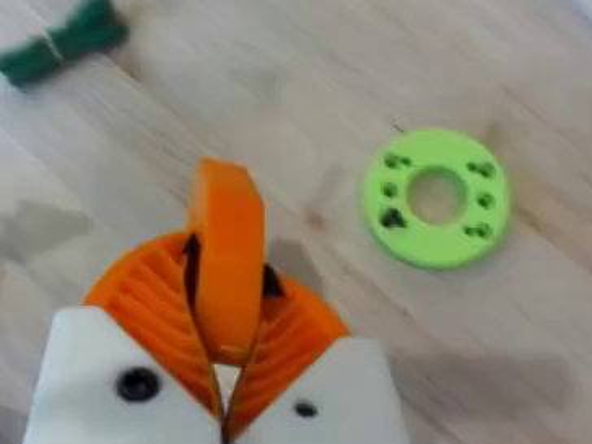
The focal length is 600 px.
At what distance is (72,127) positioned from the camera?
420 millimetres

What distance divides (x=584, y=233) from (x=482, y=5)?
0.552ft

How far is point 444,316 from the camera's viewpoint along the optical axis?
392 millimetres

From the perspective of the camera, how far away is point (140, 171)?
1.355 feet

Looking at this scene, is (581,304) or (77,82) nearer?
(581,304)

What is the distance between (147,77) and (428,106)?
0.652ft

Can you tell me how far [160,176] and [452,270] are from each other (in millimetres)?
206

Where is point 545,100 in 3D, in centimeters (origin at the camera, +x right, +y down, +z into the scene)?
(16.2, -8.0, 42.0)

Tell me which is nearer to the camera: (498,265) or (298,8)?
(498,265)

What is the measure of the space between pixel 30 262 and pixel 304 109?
22.2cm

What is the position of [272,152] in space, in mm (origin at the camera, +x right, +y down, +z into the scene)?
(-17, -48, 414)

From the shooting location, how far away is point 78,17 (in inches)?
15.99

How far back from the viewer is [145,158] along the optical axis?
415 millimetres

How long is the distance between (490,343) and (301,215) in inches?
5.61

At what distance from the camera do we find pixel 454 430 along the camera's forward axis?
1.243 feet

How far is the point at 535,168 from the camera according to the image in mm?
411

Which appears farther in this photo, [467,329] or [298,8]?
[298,8]

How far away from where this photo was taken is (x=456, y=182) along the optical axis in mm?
400

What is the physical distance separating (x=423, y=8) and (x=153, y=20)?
0.633ft

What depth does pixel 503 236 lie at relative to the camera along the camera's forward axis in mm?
402

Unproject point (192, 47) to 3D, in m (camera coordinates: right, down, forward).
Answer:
(-0.076, -0.127, 0.430)
